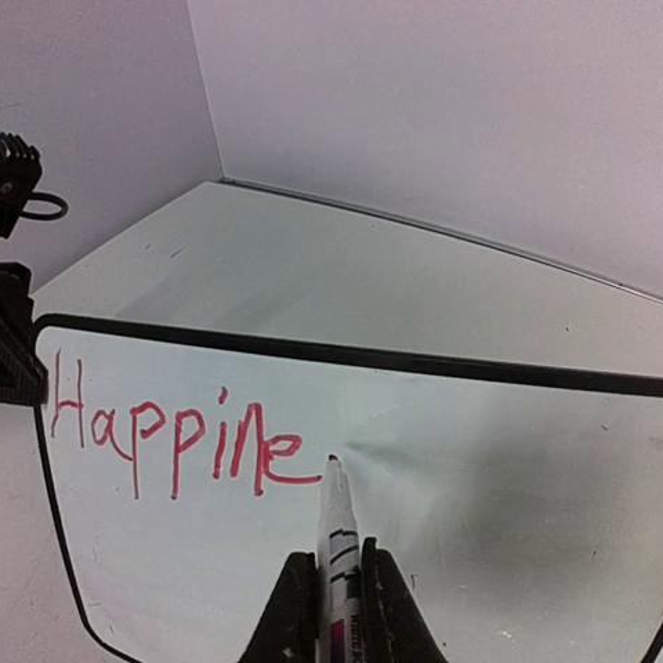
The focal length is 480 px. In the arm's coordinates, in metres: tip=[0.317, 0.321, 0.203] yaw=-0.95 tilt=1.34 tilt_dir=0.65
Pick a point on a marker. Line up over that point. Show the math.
Marker: at (341, 645)
Going straight down, the gripper lands: below the image
Error right in the image ≈ 0.000 m
Error up in the image ≈ -0.022 m, ignoring height (the point only appears above the landing spot because of the viewpoint)
Image right, in the arm's axes = (cos(yaw), sin(yaw)) = (cos(-0.95), sin(-0.95)) = (0.582, -0.813)
Image up, in the arm's axes = (-sin(yaw), cos(yaw)) = (0.813, 0.582)
Move = error right × image right + error up × image up = 0.000 × (0.582, -0.813) + (-0.022) × (0.813, 0.582) = (-0.018, -0.013) m
Goal = tip + move = (0.317, 0.321) + (-0.018, -0.013) = (0.299, 0.308) m
Length of the move = √((-0.018)² + (-0.013)²) = 0.022 m
Lined up already (within 0.02 m)? 0.022 ≥ 0.02, so no
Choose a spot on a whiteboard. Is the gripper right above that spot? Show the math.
Whiteboard: at (522, 489)
Going straight down, the gripper lands: below the image
Error right in the image ≈ 0.054 m
Error up in the image ≈ 0.035 m
Image right, in the arm's axes = (cos(yaw), sin(yaw)) = (cos(-0.95), sin(-0.95)) = (0.582, -0.813)
Image up, in the arm's axes = (-sin(yaw), cos(yaw)) = (0.813, 0.582)
Move = error right × image right + error up × image up = 0.054 × (0.582, -0.813) + 0.035 × (0.813, 0.582) = (0.060, -0.024) m
Goal = tip + move = (0.317, 0.321) + (0.060, -0.024) = (0.377, 0.297) m
Length of the move = √(0.060² + (-0.024)²) = 0.065 m
Lined up (within 0.02 m)? 0.065 ≥ 0.02, so no
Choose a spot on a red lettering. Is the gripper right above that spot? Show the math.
Red lettering: at (183, 445)
Going straight down, the gripper lands: below the image
Error right in the image ≈ -0.067 m
Error up in the image ≈ 0.068 m
Image right, in the arm's axes = (cos(yaw), sin(yaw)) = (cos(-0.95), sin(-0.95)) = (0.582, -0.813)
Image up, in the arm's axes = (-sin(yaw), cos(yaw)) = (0.813, 0.582)
Move = error right × image right + error up × image up = -0.067 × (0.582, -0.813) + 0.068 × (0.813, 0.582) = (0.016, 0.094) m
Goal = tip + move = (0.317, 0.321) + (0.016, 0.094) = (0.333, 0.415) m
Length of the move = √(0.016² + 0.094²) = 0.095 m
Lined up (within 0.02 m)? 0.095 ≥ 0.02, so no
